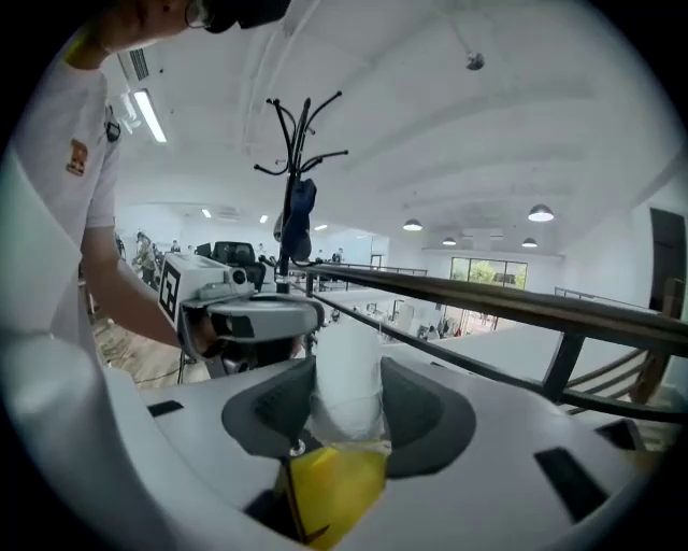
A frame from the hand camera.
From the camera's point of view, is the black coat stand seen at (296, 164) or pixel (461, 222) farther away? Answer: Pixel (461, 222) is deeper.
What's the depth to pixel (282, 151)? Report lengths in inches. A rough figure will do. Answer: It's 131 in away.
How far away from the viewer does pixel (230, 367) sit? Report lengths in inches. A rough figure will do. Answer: That's 5 in.
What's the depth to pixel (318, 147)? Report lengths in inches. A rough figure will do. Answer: Looks like 137 in.
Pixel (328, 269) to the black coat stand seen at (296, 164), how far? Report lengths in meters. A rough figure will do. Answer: That's roughly 0.62 m.
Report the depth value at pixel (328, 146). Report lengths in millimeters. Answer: Around 3444 mm.
